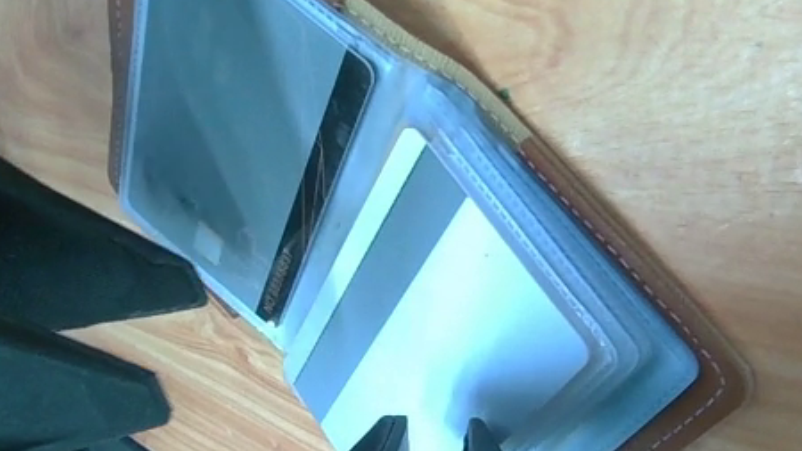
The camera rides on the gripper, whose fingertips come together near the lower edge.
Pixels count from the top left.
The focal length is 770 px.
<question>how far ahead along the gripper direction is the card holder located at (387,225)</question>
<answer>3.3 cm.</answer>
